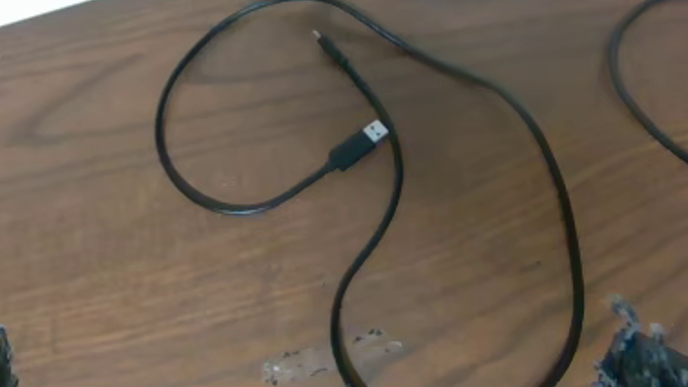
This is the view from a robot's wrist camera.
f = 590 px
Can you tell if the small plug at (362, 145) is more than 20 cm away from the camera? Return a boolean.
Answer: True
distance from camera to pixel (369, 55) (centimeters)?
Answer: 40.9 cm.
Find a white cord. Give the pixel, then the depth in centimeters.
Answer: I'd need a view that shows the white cord, and this one doesn't.
